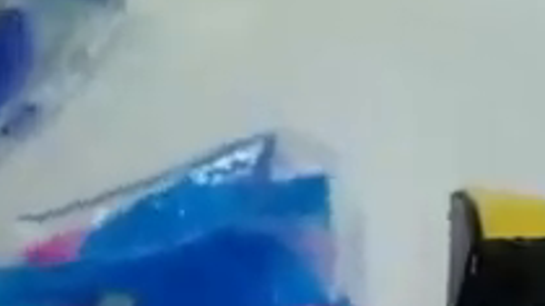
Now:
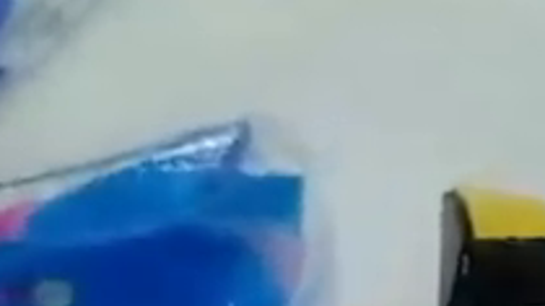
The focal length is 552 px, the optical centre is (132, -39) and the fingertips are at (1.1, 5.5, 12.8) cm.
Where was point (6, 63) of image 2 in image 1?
[38, 101]
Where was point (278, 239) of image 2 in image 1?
[311, 233]
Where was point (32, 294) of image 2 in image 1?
out of view
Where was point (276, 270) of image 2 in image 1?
[312, 261]
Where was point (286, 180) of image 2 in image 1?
[313, 180]
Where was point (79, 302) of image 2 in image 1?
out of view
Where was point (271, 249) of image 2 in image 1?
[306, 242]
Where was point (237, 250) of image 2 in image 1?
[274, 247]
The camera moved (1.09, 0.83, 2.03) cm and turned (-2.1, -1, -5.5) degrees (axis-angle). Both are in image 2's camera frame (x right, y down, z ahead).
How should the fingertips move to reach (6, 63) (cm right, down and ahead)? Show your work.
Match in image 1: (38, 101)
Lens distortion: small
With the camera's turn undone = (38, 101) rotated by (2.1, 1, 5.5) degrees = (37, 70)
Disparity in x = 37 − 6 = 31 px
Pixels from centre = 37 − 132 = -95 px
Depth = (focal length × move right − pixels from centre × move ahead) ÷ disparity = (552 × 1.09 − (-95) × 2.03) ÷ 31 = (601.68 − (-192.85)) ÷ 31 = 794.53 ÷ 31 = 25.6 cm
Right of the camera ≈ -6.0 cm
Down from the camera ≈ 4.9 cm
Offset = (right, down, depth) − fingertips = (-6.0, 4.9, 25.6) − (1.1, 5.5, 12.8) = (-7.1, -0.6, 12.8) cm
If I closed now, would that point be between the fingertips? no
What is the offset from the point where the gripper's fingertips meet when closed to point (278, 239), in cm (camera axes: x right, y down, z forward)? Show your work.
Match in image 1: (311, 233)
Lens distortion: too large to triangulate
Estimated depth ≈ 13.7 cm
Right of the camera ≈ 4.1 cm
Down from the camera ≈ 7.8 cm
Offset = (right, down, depth) − fingertips = (4.1, 7.8, 13.7) − (1.1, 5.5, 12.8) = (3.0, 2.3, 0.9) cm
If I closed now, would that point be between the fingertips? no
